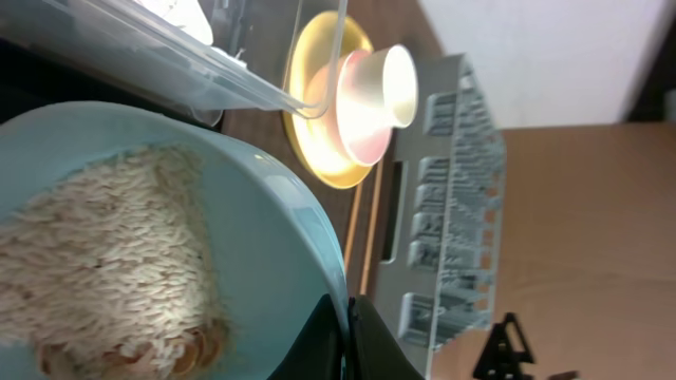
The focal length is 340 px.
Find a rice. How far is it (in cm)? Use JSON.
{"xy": [109, 289], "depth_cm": 11.5}
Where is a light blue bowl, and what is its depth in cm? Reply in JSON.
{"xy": [280, 280], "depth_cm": 11.9}
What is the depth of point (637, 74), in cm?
71.7
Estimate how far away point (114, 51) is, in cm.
17.3
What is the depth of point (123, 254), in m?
0.117
